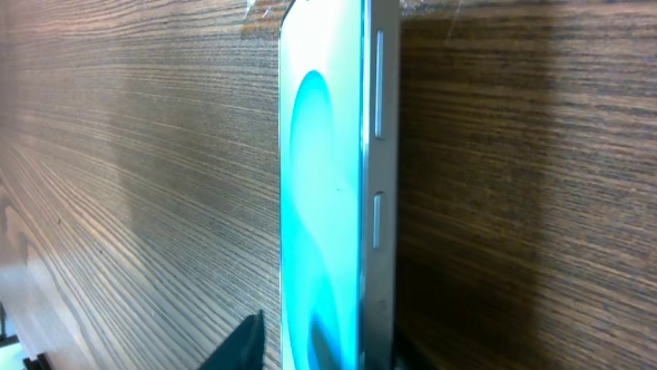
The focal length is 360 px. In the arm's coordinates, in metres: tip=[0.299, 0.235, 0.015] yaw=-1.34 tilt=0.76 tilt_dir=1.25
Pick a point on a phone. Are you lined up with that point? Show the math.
Phone: at (339, 39)
Going straight down, the gripper lands at: (318, 332)
Error right in the image ≈ 0.013 m
Error up in the image ≈ 0.069 m
Image right, in the arm's axes = (cos(yaw), sin(yaw)) = (cos(-1.34), sin(-1.34)) = (0.229, -0.973)
Image up, in the arm's axes = (-sin(yaw), cos(yaw)) = (0.973, 0.229)
Move = error right × image right + error up × image up = 0.013 × (0.229, -0.973) + 0.069 × (0.973, 0.229) = (0.070, 0.003) m
New position = tip + move = (0.299, 0.235) + (0.070, 0.003) = (0.369, 0.238) m
Length of the move = √(0.070² + 0.003²) = 0.070 m
Lined up (within 0.02 m)? 0.070 ≥ 0.02, so no
